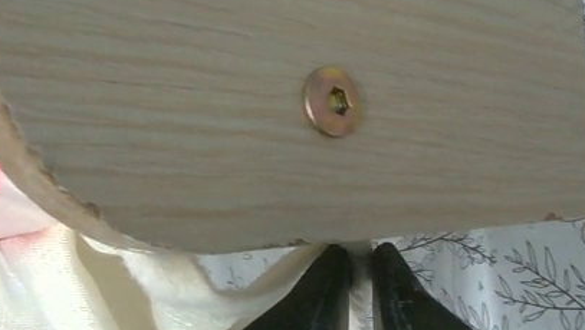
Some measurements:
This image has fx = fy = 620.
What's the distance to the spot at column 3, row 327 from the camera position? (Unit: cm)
12.8 centimetres.
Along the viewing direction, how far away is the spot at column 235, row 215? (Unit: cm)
9.1 centimetres.
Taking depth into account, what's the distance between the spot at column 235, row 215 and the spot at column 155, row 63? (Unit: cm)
2.4 centimetres.
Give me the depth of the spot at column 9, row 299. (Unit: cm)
12.3 centimetres.
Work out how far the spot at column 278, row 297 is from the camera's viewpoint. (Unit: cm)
10.8 centimetres.
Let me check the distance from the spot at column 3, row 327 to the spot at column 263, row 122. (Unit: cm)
7.3 centimetres.
